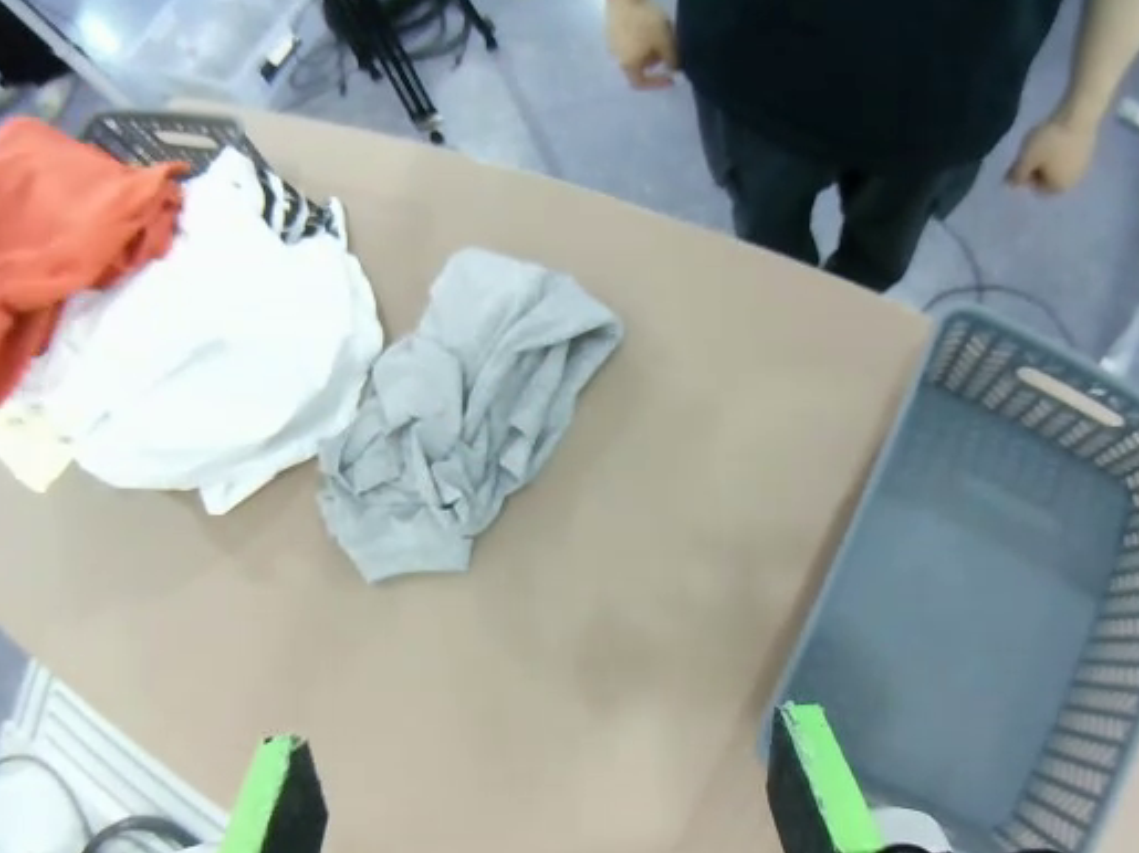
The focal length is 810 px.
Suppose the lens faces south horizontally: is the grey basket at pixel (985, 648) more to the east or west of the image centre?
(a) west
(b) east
a
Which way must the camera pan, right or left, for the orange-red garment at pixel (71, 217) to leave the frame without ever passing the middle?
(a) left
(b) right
b
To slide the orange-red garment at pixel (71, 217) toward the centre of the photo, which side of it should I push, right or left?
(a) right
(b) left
b
